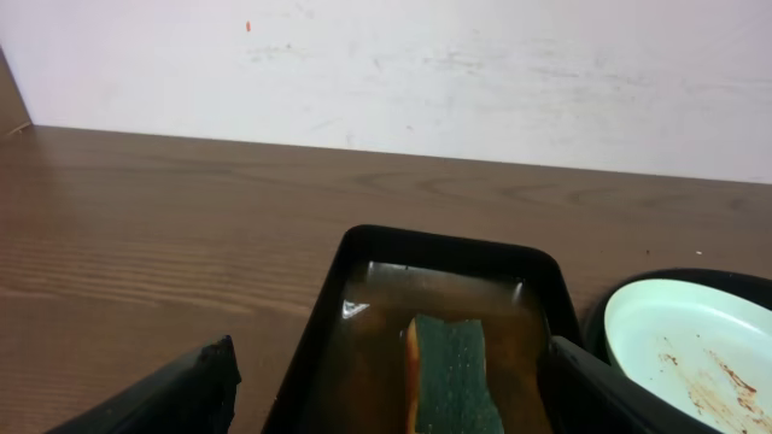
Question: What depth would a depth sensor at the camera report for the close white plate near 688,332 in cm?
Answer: 32.2 centimeters

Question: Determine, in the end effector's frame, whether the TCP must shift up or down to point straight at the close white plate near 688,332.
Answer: down

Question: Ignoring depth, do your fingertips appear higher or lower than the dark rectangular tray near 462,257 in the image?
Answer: lower

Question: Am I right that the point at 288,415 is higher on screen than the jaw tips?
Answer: no

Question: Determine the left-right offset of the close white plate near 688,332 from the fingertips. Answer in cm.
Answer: 24.8 centimeters right

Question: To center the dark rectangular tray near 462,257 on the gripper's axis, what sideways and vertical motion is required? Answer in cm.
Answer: 6.7 centimeters right, 12.0 centimeters down

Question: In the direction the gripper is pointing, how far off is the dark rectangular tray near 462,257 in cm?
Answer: 23.8 centimeters

